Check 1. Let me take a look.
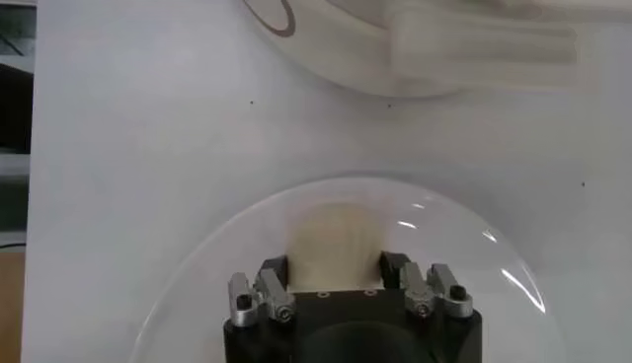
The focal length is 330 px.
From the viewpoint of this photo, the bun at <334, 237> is 234 mm away.
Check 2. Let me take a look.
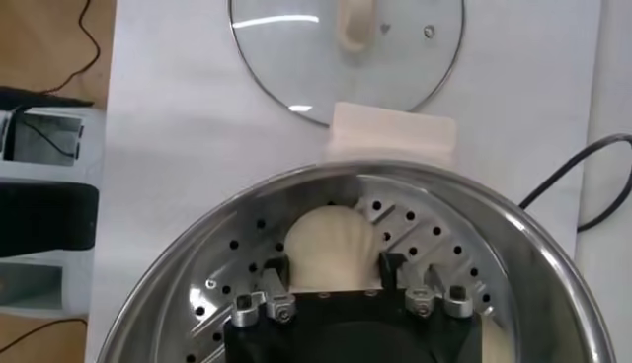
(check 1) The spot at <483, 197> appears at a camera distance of 271 mm.
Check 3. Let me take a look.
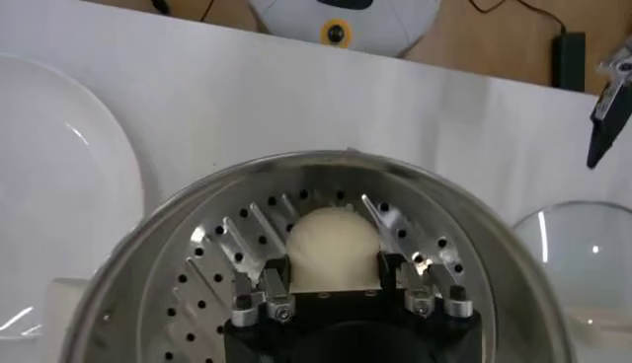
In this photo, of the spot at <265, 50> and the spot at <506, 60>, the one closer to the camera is the spot at <265, 50>.
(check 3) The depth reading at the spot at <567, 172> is 406 mm.
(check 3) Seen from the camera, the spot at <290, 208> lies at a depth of 259 mm.
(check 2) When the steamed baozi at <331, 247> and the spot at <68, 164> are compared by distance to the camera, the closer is the steamed baozi at <331, 247>.
